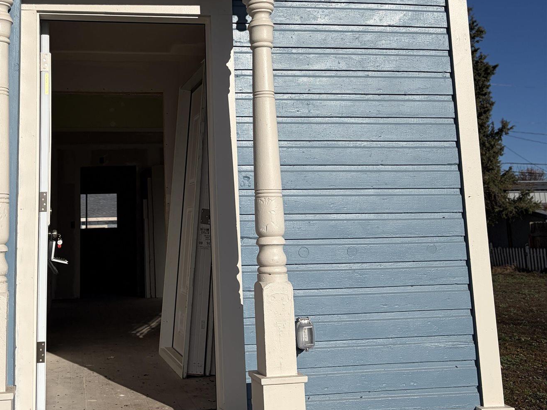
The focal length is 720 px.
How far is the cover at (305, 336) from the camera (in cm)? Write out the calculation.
Opposite edges: (303, 316), (305, 350)
Physical size ≈ 17.8 cm
Apparent size = √((305 − 303)² + (350 − 316)²) = 34 px
Depth = focal length × physical size / apparent size = 720 × 17.8 / 34 = 376.9 cm
